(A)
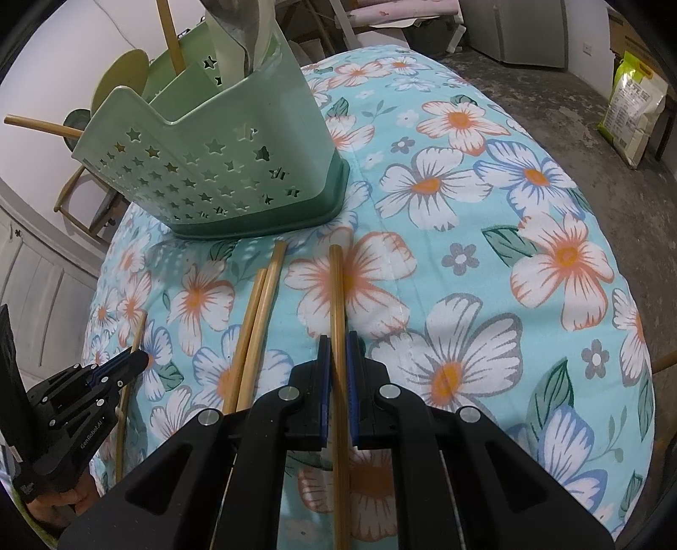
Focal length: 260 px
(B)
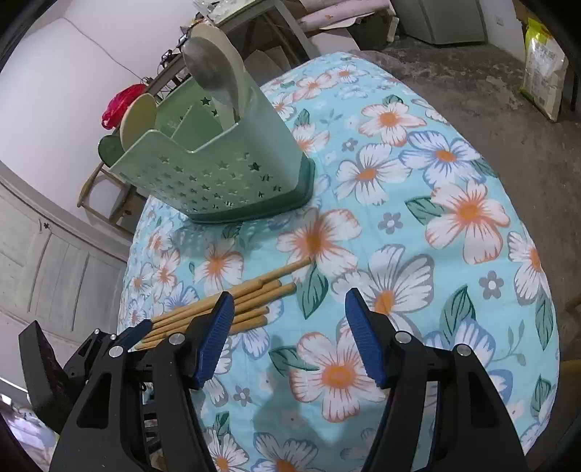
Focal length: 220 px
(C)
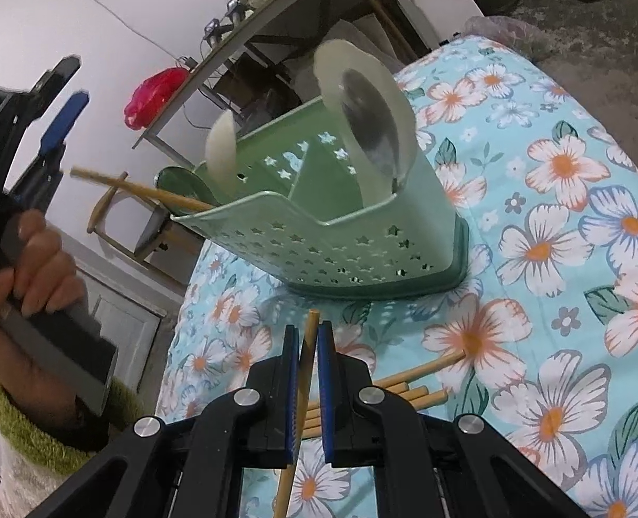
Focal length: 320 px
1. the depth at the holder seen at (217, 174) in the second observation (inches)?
6.7 in
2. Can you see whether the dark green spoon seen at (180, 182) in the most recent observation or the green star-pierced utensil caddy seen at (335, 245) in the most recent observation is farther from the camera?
the dark green spoon
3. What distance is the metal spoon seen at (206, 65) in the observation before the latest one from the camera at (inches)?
3.3 in
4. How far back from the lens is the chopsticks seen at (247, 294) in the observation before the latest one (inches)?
7.2 in
